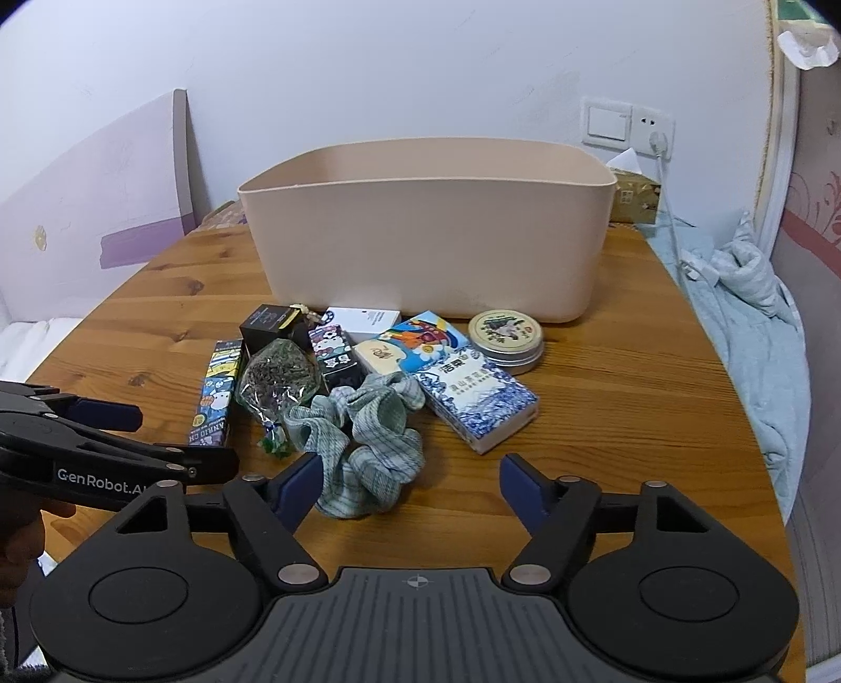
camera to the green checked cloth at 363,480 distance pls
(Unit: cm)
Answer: Roughly 18.0 centimetres from the viewpoint.
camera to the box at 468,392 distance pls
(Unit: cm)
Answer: Roughly 22.0 centimetres from the viewpoint.
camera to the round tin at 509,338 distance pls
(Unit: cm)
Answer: Roughly 25.8 centimetres from the viewpoint.
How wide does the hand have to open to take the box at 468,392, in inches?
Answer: It's about 2.5 inches across.
